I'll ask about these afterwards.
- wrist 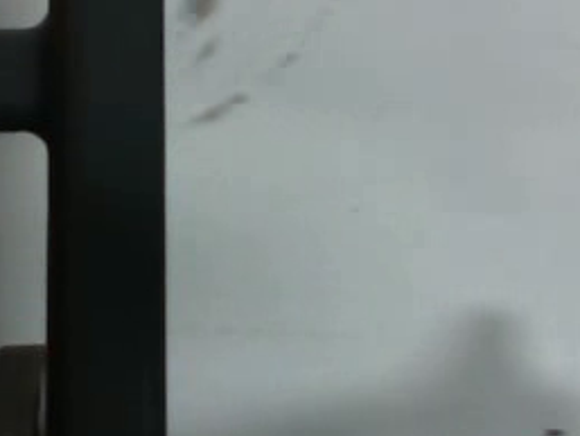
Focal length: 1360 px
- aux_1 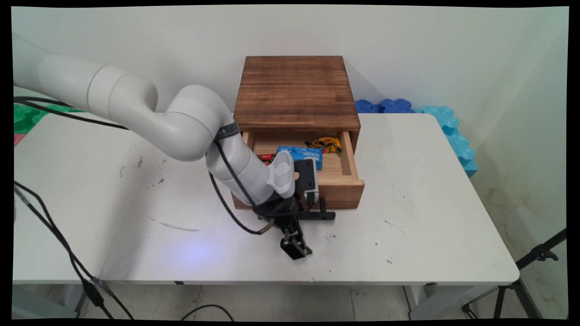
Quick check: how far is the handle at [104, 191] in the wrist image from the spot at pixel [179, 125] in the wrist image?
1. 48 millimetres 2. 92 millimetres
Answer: 2
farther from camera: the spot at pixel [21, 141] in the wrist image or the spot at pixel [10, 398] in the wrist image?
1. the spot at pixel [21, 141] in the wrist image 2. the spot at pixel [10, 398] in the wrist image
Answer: 1
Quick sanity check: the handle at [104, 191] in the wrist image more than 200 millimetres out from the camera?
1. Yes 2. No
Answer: 2
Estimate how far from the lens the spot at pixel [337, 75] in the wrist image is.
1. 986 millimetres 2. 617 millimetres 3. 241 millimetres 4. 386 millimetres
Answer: 3
